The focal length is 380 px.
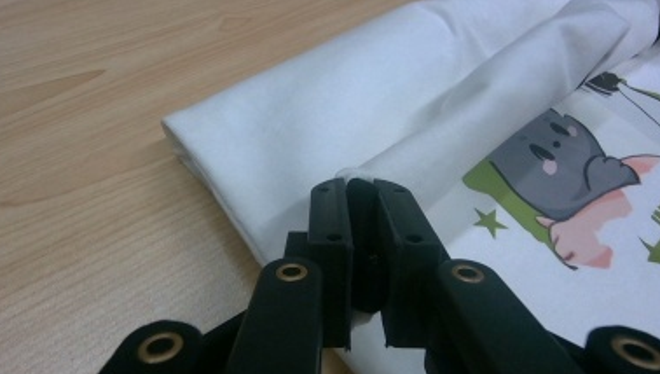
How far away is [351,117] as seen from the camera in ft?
0.509

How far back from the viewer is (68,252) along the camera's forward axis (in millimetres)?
119

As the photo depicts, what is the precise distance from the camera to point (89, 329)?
107 millimetres

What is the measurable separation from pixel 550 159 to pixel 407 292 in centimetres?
13.7

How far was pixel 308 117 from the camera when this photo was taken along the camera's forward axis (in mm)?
145

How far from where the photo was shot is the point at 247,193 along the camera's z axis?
0.362 feet

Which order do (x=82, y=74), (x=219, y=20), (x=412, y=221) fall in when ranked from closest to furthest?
(x=412, y=221), (x=82, y=74), (x=219, y=20)

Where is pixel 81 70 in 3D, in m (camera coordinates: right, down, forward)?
(-0.114, -0.053, 0.169)

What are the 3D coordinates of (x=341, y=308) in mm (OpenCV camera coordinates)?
(2, 24, 75)

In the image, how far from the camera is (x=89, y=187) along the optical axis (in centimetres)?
13.4

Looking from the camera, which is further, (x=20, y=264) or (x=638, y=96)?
(x=638, y=96)

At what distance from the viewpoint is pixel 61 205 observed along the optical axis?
0.128 m

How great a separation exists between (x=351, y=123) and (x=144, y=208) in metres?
0.084

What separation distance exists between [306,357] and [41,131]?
15.2cm

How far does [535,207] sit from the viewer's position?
157mm

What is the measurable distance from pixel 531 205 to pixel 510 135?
3.5 centimetres

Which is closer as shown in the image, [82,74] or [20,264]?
[20,264]

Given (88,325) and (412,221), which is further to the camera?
(88,325)

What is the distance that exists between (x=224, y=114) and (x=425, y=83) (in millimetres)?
97

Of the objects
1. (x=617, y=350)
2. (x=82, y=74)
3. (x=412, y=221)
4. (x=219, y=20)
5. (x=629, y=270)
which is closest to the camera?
(x=617, y=350)

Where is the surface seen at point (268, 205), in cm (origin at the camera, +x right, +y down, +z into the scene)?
(-1.8, 0.5, 11.0)

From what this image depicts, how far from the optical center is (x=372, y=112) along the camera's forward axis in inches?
6.37

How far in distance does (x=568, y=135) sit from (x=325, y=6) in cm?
15.5
